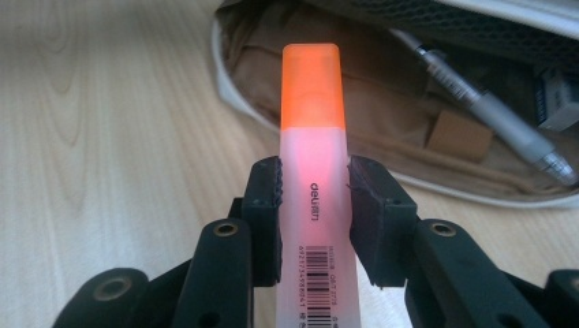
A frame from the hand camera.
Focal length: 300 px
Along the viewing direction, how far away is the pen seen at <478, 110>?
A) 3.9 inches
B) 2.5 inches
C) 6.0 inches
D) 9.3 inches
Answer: C)
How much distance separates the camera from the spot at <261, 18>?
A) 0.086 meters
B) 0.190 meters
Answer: B)
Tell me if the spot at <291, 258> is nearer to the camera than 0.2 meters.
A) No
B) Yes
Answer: B)
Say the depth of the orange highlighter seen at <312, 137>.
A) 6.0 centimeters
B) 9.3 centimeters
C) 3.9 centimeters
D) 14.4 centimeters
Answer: B)
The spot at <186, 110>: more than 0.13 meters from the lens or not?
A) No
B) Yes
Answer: B)
